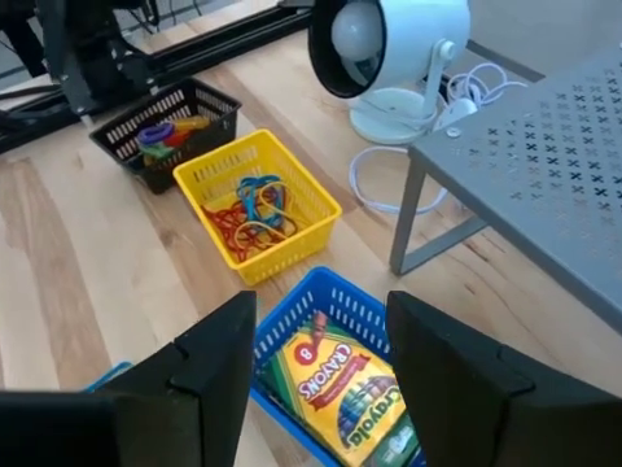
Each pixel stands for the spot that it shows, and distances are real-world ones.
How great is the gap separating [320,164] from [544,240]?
31.1 cm

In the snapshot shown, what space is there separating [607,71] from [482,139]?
125 millimetres

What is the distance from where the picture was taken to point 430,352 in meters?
0.081

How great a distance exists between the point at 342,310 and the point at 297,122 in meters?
0.298

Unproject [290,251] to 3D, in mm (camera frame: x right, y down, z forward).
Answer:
(-19, 16, 384)

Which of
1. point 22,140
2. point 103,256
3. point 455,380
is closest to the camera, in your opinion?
point 455,380

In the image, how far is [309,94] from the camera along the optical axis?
1.977ft

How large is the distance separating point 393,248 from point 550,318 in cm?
14.3

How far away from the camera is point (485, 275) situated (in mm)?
401

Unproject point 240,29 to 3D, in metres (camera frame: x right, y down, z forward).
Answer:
(-0.121, -0.346, 0.706)

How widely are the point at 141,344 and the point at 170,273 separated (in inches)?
3.08

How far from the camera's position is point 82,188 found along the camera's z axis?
50.8 cm

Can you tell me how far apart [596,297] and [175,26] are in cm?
77.6

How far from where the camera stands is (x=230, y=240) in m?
0.425

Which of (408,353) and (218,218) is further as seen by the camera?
(218,218)

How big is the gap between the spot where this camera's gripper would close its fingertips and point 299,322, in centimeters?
24.8

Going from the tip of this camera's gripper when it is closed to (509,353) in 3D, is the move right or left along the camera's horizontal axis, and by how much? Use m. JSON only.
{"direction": "right", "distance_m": 0.030}

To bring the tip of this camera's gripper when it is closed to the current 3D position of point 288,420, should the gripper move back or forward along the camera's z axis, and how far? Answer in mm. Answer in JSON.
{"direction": "forward", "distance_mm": 170}

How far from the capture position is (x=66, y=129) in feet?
1.935

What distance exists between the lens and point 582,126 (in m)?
0.289

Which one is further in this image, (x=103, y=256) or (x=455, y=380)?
(x=103, y=256)

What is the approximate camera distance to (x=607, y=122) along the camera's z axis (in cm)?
29.1

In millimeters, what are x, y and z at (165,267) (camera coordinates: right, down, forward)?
(-151, 36, 427)

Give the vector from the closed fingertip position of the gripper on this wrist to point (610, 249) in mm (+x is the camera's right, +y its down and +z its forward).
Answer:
(153, -10, 120)

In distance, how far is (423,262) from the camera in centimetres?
41.3

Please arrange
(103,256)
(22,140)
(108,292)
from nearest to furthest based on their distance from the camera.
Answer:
1. (108,292)
2. (103,256)
3. (22,140)

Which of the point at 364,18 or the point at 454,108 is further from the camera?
the point at 454,108
